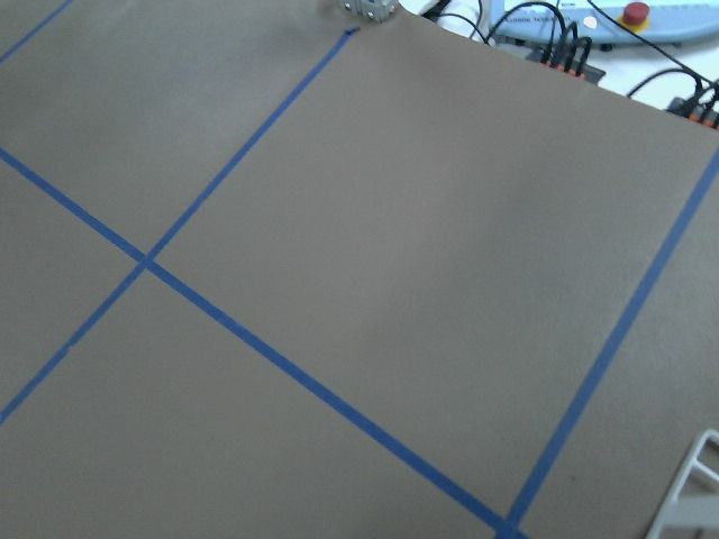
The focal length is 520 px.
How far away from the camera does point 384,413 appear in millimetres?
413

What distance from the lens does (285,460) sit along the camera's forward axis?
408mm

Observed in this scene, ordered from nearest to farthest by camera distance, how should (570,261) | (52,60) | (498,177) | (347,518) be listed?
(347,518), (570,261), (498,177), (52,60)

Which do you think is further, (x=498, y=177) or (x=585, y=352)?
(x=498, y=177)

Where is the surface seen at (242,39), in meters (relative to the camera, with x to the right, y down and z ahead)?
(-0.143, -0.275, 0.625)

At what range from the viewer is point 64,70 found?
65.0 centimetres

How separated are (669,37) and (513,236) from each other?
0.383 metres

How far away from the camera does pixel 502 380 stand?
0.411 metres

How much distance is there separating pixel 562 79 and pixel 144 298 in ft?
1.537

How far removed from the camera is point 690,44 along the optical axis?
2.116 feet

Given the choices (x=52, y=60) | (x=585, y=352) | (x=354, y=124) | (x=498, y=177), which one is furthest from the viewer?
(x=52, y=60)

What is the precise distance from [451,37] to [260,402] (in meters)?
0.437

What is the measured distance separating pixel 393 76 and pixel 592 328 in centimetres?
33.2

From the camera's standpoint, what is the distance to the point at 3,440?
1.471 ft

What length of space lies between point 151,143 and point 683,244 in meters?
0.536

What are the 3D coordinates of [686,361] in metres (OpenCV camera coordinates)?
(0.250, 0.072, 0.397)

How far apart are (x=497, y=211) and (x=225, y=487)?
1.081 ft

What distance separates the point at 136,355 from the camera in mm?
466

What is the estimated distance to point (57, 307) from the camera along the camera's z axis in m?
0.500

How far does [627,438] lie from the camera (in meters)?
0.380

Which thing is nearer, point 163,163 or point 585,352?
point 585,352

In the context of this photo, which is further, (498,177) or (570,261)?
(498,177)

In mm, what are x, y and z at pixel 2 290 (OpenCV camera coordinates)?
(-358, 23, 518)
